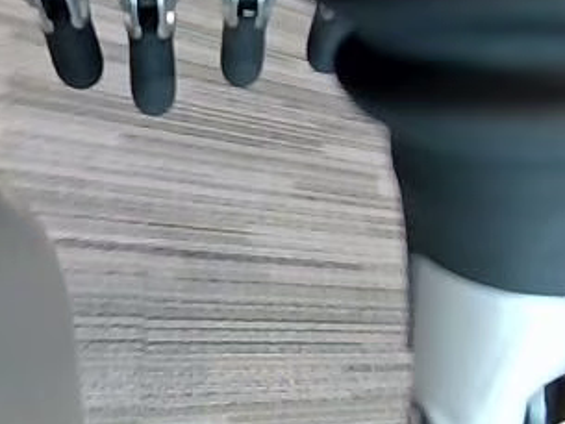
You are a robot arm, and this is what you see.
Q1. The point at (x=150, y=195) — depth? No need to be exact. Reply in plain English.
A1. The image puts the point at (x=150, y=195) at a depth of 63 centimeters.

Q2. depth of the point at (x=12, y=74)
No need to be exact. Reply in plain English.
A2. The point at (x=12, y=74) lies at roughly 56 centimeters from the camera.

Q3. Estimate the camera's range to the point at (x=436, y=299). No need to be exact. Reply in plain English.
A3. The point at (x=436, y=299) lies at roughly 6 centimeters from the camera.

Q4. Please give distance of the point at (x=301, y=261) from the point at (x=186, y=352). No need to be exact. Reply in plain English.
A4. Between the point at (x=301, y=261) and the point at (x=186, y=352), the distance is 19 centimeters.

